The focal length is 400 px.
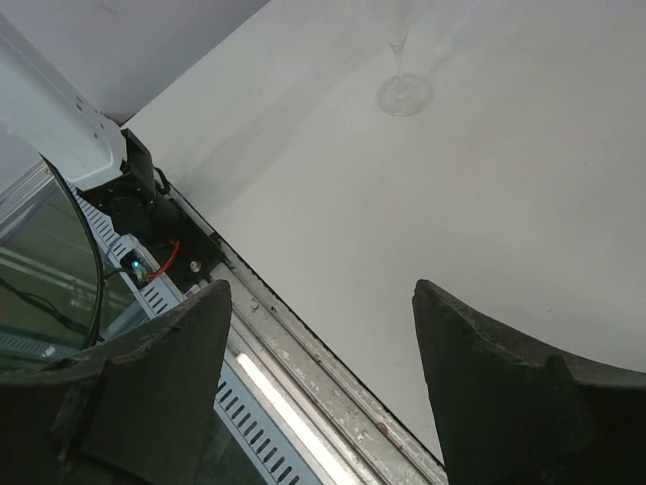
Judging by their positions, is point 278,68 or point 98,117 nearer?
point 98,117

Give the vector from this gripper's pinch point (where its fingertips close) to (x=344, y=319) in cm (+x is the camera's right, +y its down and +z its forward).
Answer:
(2.2, 6.7, 27.8)

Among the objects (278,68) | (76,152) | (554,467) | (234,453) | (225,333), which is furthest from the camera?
(278,68)

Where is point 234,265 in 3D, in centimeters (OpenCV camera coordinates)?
(-11.4, 2.9, 49.1)

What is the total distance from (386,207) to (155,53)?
1.694 feet

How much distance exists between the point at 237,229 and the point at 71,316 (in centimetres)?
55.5

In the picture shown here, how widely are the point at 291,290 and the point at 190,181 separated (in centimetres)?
23.8

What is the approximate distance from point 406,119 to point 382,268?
0.696 feet

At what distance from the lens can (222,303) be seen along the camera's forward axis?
13.4 cm

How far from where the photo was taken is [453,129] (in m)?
0.50

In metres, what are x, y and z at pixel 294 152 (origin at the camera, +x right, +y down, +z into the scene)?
(-0.044, -0.124, 0.544)

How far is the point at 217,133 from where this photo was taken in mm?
596

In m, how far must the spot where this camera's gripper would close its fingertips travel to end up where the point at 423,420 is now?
0.28

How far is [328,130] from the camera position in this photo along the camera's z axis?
0.55 m

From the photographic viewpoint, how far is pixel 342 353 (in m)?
0.41

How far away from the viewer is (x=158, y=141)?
0.62m

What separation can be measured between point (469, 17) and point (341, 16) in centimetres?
20.3

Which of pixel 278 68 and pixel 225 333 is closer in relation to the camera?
pixel 225 333

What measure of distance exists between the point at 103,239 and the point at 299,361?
0.35 meters

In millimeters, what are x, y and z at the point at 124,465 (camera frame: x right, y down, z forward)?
(-37, 41, 72)

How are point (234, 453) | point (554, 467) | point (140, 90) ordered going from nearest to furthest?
1. point (554, 467)
2. point (234, 453)
3. point (140, 90)

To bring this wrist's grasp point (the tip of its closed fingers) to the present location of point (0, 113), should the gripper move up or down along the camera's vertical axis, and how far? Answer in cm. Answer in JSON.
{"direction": "up", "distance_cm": 12.0}

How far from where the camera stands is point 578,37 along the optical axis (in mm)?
513

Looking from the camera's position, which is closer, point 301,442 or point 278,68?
point 301,442

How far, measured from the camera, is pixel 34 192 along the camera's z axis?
24.90 inches

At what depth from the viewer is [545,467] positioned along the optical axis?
0.07 m

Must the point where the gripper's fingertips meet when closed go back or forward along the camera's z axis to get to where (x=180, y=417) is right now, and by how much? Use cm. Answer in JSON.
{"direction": "back", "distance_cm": 5.4}
